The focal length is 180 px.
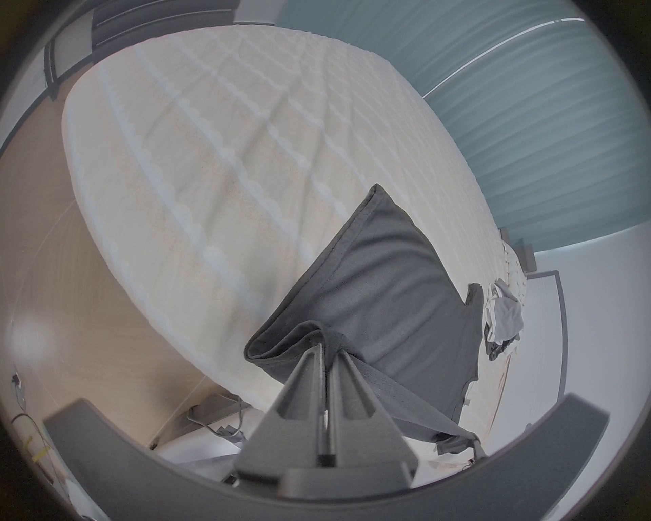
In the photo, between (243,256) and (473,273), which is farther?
(473,273)

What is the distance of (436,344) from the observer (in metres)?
0.286

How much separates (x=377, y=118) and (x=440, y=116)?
1.200 m

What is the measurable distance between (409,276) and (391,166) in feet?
0.731

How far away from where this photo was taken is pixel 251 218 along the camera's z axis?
16.9cm

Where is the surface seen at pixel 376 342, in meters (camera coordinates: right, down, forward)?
(0.067, 0.107, 0.213)

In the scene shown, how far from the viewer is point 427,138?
0.517 m

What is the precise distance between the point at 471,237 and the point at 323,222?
626mm

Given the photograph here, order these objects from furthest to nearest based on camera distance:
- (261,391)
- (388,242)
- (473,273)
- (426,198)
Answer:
(473,273)
(426,198)
(388,242)
(261,391)

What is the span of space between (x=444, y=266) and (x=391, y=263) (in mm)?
202

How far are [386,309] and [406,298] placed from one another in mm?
50

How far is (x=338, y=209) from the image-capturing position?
228 mm

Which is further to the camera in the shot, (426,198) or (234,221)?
(426,198)

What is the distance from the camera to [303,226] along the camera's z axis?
0.197m

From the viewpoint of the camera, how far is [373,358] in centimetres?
20.7

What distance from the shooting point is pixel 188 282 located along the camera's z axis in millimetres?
130

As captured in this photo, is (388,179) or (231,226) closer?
(231,226)

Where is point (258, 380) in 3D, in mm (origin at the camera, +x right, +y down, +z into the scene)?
(-67, 120, 148)

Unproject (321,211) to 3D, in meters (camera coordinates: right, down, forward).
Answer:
(-0.005, -0.062, 0.214)

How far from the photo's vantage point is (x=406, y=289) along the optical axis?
0.258m

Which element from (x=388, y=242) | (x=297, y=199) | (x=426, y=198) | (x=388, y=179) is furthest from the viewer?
(x=426, y=198)

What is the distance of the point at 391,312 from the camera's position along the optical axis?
0.234 metres

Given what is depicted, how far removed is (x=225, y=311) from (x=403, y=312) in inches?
9.28
